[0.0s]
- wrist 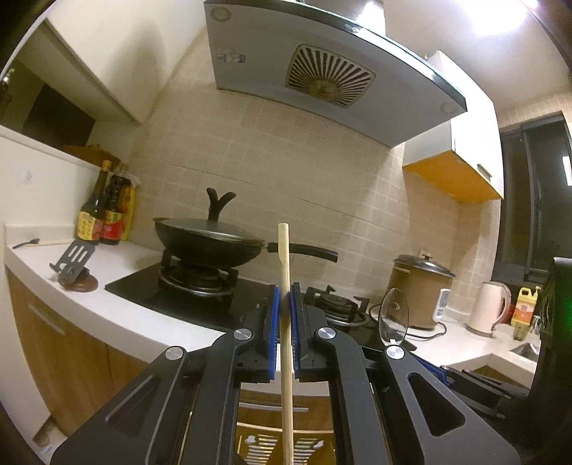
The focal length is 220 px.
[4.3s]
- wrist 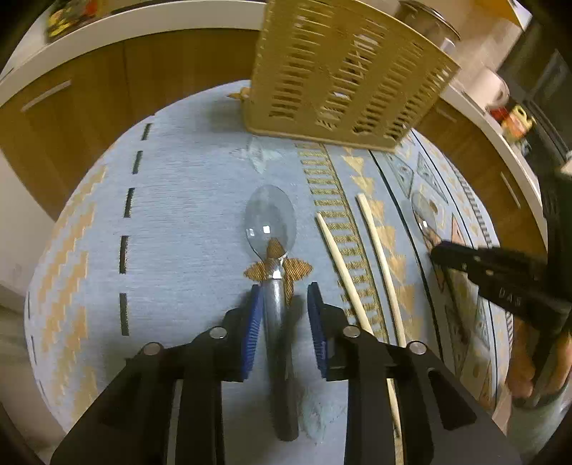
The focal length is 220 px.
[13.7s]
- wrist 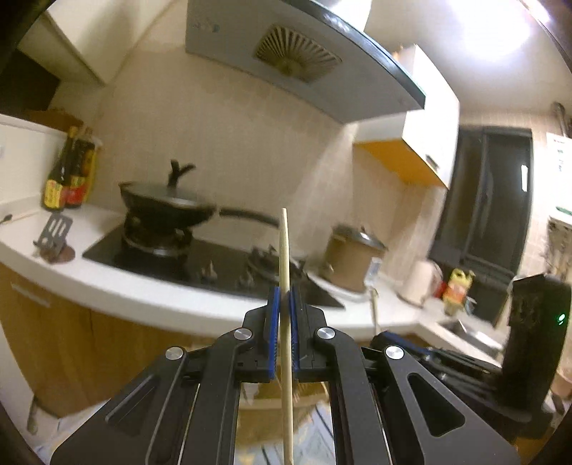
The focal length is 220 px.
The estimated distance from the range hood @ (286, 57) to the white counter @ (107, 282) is 87.9 cm.
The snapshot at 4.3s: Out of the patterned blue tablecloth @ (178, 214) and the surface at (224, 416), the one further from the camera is the patterned blue tablecloth @ (178, 214).
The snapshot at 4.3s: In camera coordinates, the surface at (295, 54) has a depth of 11.9 cm.
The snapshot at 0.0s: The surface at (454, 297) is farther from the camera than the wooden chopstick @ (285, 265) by 81.8 cm.
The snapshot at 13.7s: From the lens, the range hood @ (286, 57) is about 61.8 cm away.
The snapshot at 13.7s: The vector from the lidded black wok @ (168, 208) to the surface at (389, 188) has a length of 125.7 cm.
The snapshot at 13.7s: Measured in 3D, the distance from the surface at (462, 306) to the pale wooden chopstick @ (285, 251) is 146.6 cm.
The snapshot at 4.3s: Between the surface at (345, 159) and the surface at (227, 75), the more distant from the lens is the surface at (227, 75).
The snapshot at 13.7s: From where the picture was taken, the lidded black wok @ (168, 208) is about 47.3 cm away.
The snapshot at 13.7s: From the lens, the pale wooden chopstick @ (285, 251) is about 14.6 cm away.
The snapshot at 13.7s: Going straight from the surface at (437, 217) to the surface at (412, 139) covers 72.4 cm.
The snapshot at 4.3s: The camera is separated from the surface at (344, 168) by 19.6 cm.
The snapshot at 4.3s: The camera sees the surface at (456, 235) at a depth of 20.8 cm.
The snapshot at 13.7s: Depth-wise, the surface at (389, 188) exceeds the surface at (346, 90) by 54.0 cm.
